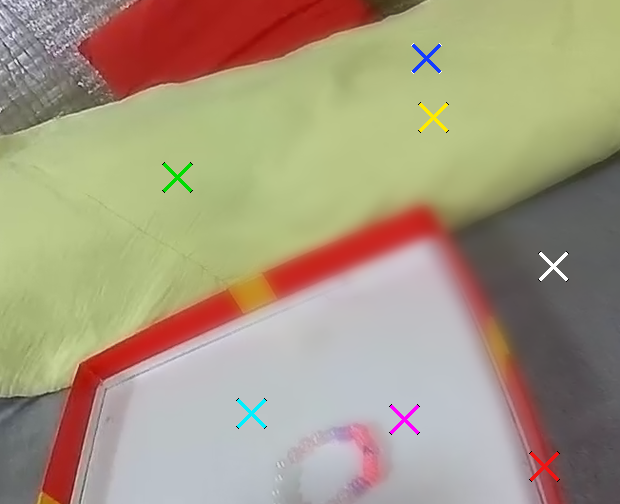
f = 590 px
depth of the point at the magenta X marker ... 10 inches
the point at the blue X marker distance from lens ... 15 inches
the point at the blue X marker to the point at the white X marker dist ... 6 inches
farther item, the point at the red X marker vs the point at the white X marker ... the point at the white X marker
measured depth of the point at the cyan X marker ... 12 inches
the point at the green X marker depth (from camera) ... 15 inches
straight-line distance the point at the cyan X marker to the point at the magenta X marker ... 4 inches
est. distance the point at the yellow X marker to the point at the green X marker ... 7 inches
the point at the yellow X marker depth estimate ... 14 inches
